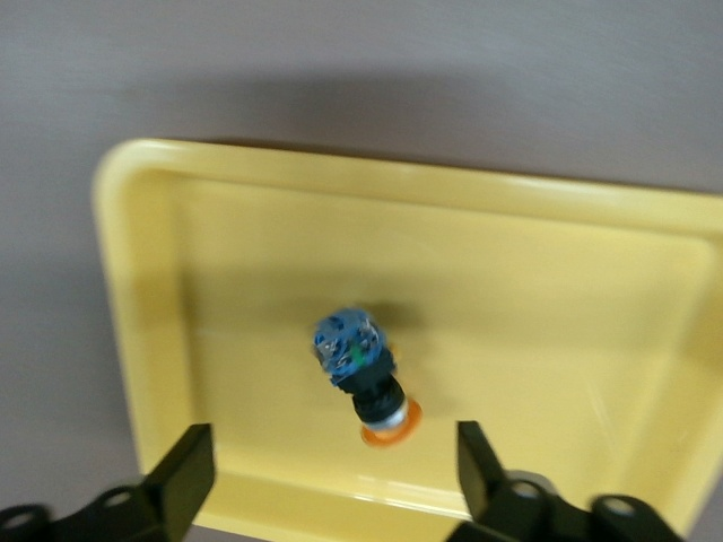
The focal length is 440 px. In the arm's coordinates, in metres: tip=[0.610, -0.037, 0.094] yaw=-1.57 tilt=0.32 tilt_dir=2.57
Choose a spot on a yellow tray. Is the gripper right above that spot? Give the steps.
Yellow tray: at (541, 294)
Spot straight below the gripper: (364, 343)
Gap right in the picture ≈ 0.091 m
Gap up in the picture ≈ 0.020 m
Picture right, in the arm's axes = (cos(yaw), sin(yaw)) = (cos(-1.57), sin(-1.57)) = (0.001, -1.000)
Picture up, in the arm's axes = (-sin(yaw), cos(yaw)) = (1.000, 0.001)
Move = gap right × picture right + gap up × picture up = 0.091 × (0.001, -1.000) + 0.020 × (1.000, 0.001) = (0.020, -0.091) m
Target = tip + move = (0.610, -0.037) + (0.020, -0.091) = (0.630, -0.128) m
Length of the move = √(0.020² + (-0.091)²) = 0.093 m
Lined up (within 0.02 m)? 0.093 ≥ 0.02, so no
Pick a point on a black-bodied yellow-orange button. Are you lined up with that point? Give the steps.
Black-bodied yellow-orange button: at (363, 378)
Spot straight below the gripper: (364, 343)
Gap right in the picture ≈ 0.001 m
Gap up in the picture ≈ -0.016 m
Picture right, in the arm's axes = (cos(yaw), sin(yaw)) = (cos(-1.57), sin(-1.57)) = (0.001, -1.000)
Picture up, in the arm's axes = (-sin(yaw), cos(yaw)) = (1.000, 0.001)
Move = gap right × picture right + gap up × picture up = 0.001 × (0.001, -1.000) + (-0.016) × (1.000, 0.001) = (-0.016, -0.001) m
Target = tip + move = (0.610, -0.037) + (-0.016, -0.001) = (0.594, -0.038) m
Length of the move = √((-0.016)² + (-0.001)²) = 0.016 m
Lined up (within 0.02 m)? 0.016 < 0.02, so yes
